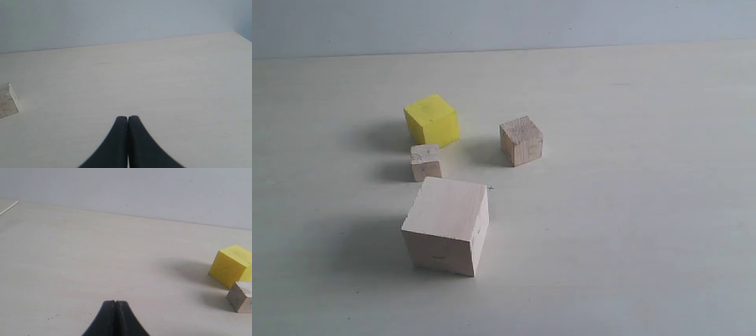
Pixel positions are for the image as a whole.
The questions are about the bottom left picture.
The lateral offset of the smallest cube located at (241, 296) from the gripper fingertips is 0.21 meters right.
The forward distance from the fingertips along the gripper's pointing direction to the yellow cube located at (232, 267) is 0.27 meters.
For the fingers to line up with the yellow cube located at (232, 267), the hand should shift 0.22 meters right.
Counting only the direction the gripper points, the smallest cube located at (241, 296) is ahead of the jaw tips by 0.21 meters.
